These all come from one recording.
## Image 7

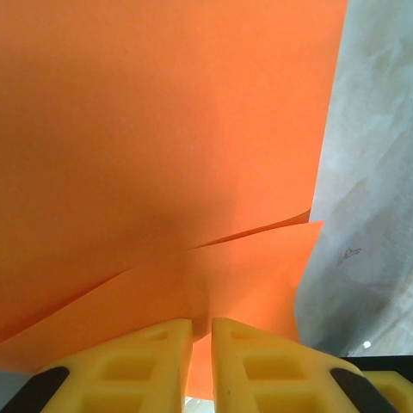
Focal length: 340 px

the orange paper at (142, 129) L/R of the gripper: left
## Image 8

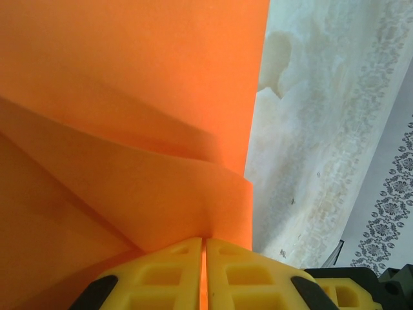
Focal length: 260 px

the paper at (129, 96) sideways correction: 0.020 metres left
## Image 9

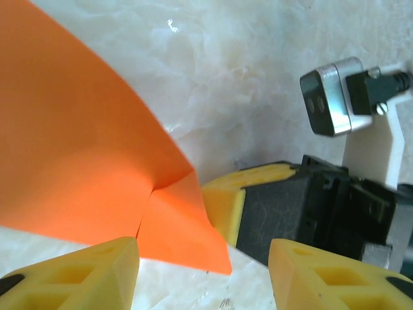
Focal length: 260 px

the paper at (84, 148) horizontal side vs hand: left
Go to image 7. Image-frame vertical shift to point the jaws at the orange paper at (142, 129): up
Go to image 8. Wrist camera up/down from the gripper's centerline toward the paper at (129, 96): up
